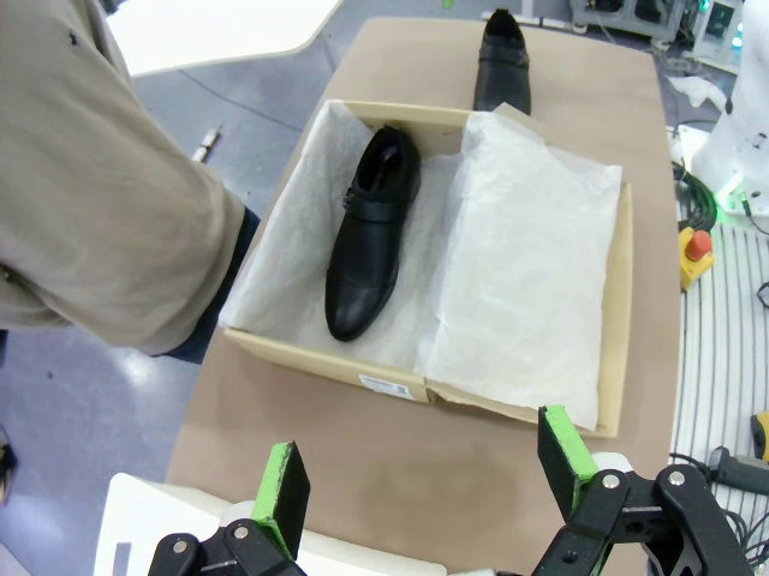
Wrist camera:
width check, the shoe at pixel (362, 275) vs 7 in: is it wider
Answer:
no
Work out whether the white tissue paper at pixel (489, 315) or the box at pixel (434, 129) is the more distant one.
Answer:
the box
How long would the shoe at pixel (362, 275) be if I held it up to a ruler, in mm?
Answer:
272 mm
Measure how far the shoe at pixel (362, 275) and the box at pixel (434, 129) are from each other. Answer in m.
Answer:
0.216 m
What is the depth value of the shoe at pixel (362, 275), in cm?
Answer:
50.5 cm
